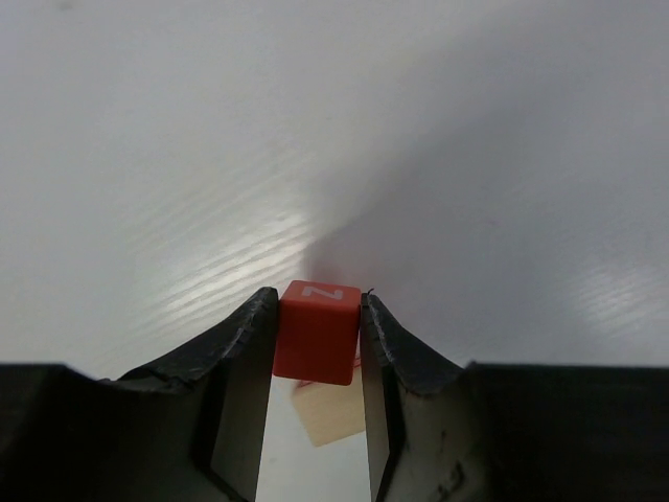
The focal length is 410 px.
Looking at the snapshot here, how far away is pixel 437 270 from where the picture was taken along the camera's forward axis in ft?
0.59

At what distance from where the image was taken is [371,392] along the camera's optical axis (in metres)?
0.10

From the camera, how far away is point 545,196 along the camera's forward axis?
6.70 inches

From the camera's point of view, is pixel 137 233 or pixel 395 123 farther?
pixel 137 233

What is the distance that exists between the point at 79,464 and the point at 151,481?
19 millimetres

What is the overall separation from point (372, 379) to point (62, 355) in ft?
0.61

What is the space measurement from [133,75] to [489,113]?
0.15m

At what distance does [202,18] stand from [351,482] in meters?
0.23

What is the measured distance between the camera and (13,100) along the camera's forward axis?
18.6 cm

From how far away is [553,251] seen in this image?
17.4 centimetres

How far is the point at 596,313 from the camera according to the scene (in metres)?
0.18

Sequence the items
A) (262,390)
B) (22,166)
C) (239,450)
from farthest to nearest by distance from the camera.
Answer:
(22,166)
(262,390)
(239,450)

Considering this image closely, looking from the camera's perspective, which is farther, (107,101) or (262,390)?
(107,101)

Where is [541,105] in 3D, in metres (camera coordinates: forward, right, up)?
(0.164, 0.084, 0.060)

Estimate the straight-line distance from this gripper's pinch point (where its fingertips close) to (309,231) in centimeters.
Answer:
4.3

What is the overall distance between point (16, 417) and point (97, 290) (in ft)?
0.62

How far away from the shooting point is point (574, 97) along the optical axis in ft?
0.53

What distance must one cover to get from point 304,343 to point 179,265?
82 millimetres

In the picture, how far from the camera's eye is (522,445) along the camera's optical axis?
30 mm

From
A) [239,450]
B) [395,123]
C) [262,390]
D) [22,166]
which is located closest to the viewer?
[239,450]

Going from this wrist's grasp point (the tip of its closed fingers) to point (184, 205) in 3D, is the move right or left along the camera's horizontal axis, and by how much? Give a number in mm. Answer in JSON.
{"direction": "left", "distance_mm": 62}

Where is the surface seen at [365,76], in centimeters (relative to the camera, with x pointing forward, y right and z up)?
(16.9, 1.3, 7.4)

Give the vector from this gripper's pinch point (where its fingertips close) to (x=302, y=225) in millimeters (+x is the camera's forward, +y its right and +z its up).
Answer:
(33, -8, 30)

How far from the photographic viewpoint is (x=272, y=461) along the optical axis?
0.673 ft

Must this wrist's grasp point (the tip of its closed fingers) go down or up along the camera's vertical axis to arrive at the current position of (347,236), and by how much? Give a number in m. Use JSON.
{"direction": "up", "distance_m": 0.025}

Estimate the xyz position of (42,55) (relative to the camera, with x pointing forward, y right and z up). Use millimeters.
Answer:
(181, -131, 89)

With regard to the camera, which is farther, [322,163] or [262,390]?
[322,163]
